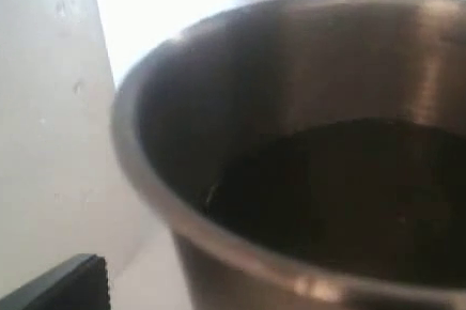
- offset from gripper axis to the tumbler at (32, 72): left 79 mm, up 39 mm
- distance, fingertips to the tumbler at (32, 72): 99 mm
